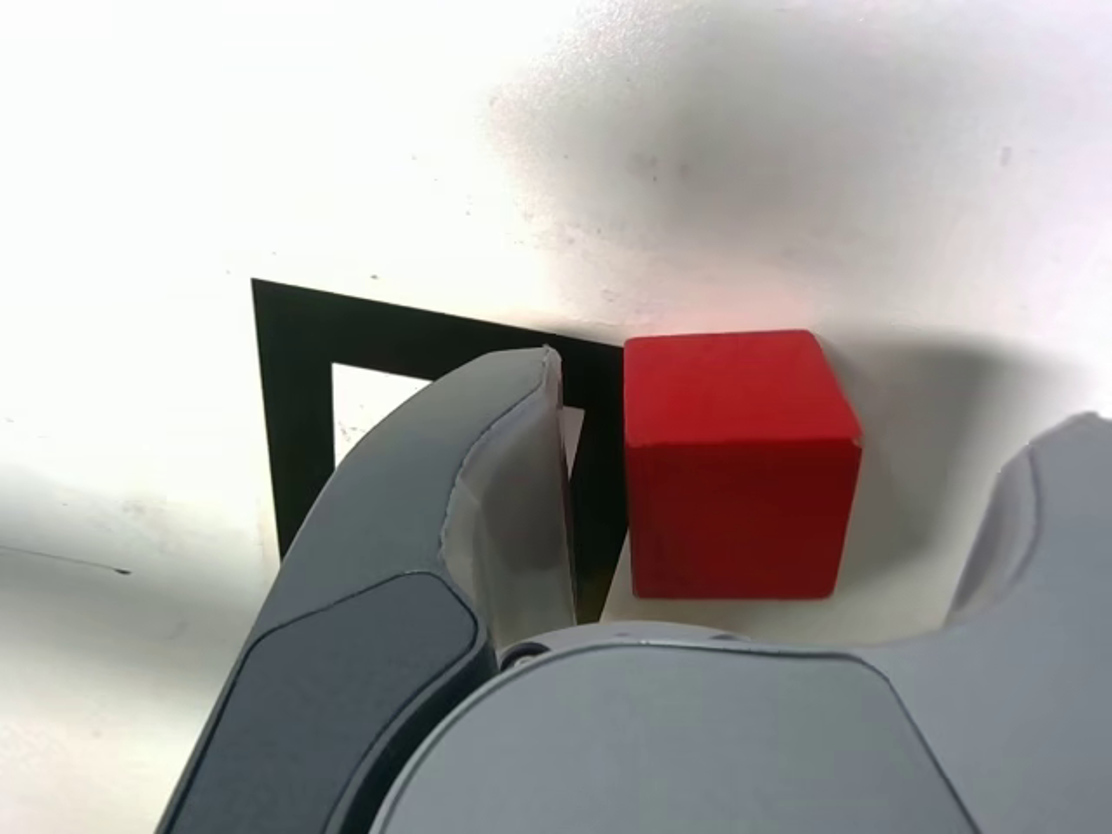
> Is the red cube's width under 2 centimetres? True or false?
false
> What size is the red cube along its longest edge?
I'd put the red cube at 5.4 centimetres.
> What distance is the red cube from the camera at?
Looks like 11.0 centimetres.
